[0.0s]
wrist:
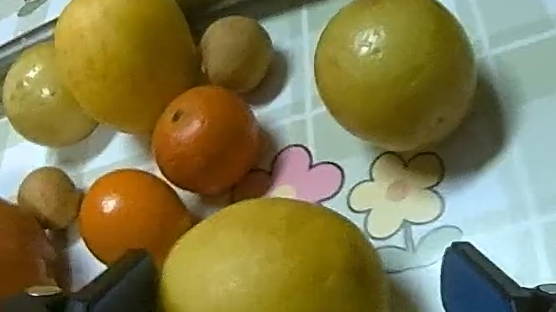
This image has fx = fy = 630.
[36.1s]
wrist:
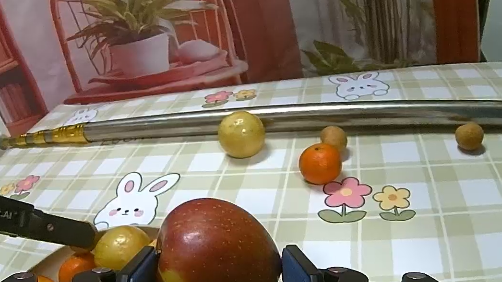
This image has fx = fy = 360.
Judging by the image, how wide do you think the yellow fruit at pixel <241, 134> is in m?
0.049 m

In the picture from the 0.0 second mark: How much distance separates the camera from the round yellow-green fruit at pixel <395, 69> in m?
0.168 m

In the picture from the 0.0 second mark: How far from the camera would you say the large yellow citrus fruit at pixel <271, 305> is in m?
0.116 m

